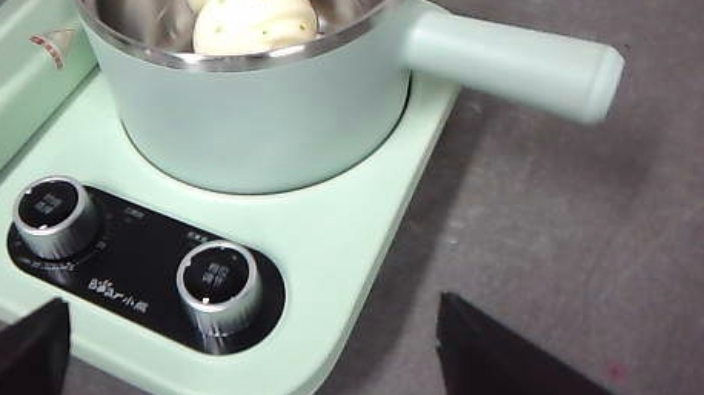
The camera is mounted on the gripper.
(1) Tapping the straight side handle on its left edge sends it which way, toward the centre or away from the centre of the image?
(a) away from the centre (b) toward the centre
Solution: (a) away from the centre
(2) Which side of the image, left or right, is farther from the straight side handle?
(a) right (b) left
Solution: (b) left
